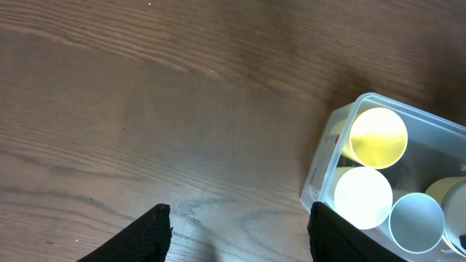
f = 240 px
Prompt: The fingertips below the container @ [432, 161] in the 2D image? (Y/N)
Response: Y.

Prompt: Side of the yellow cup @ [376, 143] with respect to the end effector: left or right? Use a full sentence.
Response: With the gripper as reference, the yellow cup @ [376, 143] sits to the right.

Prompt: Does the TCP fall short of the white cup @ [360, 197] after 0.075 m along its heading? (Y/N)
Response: Y

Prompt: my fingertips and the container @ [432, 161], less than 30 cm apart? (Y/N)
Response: N

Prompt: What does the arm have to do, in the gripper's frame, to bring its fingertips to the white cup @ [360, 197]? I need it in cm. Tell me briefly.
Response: Go 15.8 cm right, 13.3 cm down and 15.9 cm forward.

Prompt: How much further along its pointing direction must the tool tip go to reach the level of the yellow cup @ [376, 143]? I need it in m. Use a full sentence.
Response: Only counting the approach direction, the yellow cup @ [376, 143] is forward of the fingertip plane by 0.216 m.

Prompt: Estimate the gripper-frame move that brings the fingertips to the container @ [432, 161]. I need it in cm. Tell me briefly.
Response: Go 33.0 cm right, 14.4 cm down and 25.8 cm forward.

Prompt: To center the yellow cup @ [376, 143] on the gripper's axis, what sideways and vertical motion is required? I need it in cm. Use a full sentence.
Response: It's 19.7 cm right and 8.6 cm down in the gripper's frame.

